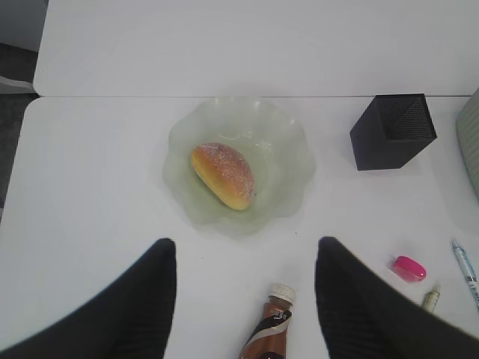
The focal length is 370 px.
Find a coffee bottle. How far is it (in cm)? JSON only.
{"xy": [266, 342], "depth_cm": 44.3}
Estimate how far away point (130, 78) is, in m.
0.641
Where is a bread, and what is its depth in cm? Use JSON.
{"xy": [221, 167], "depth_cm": 51.0}
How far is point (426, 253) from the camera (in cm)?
54.5
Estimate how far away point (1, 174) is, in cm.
137.4
